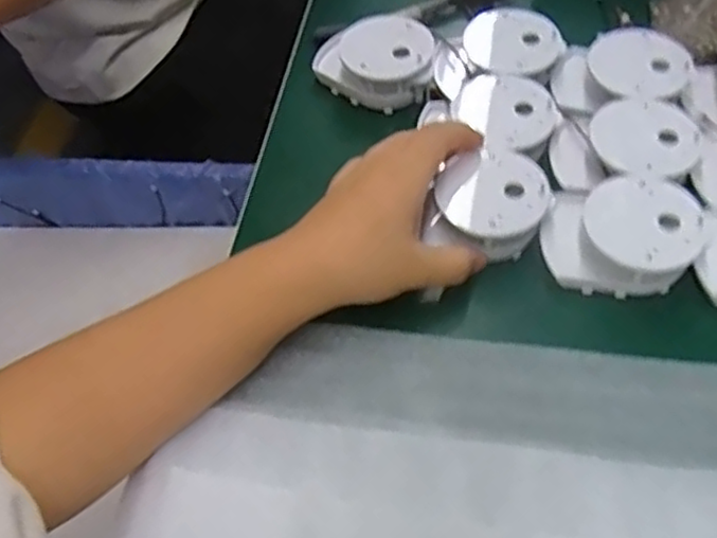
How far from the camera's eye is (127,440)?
1.199ft

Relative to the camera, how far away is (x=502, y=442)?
0.363 m

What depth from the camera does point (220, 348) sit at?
1.224ft

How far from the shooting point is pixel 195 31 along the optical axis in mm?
816

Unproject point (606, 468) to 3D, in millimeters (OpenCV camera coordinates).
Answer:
(117, 94, 349)

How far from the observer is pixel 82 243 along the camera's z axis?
75.3 cm

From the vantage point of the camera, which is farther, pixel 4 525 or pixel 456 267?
pixel 456 267

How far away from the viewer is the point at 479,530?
324mm

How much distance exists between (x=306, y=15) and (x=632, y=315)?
33.6cm

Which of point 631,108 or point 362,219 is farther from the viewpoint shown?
point 631,108

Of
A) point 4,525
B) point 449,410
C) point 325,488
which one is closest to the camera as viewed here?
point 4,525

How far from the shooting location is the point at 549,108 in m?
0.456

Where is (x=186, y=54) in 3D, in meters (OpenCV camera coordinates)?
(-0.191, -0.239, 0.805)

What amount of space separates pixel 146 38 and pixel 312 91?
0.352m

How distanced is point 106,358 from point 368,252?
14.3cm

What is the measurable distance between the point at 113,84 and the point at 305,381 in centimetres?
54.0

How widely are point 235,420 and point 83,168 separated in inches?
16.88

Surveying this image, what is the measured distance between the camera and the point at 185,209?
2.401ft

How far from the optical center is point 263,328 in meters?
0.378

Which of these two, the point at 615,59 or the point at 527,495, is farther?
the point at 615,59

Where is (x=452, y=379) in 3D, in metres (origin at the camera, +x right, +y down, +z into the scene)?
(0.050, 0.059, 0.393)

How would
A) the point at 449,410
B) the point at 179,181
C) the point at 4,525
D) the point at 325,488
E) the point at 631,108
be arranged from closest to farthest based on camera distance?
the point at 4,525 < the point at 325,488 < the point at 449,410 < the point at 631,108 < the point at 179,181

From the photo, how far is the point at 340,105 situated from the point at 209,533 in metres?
0.310
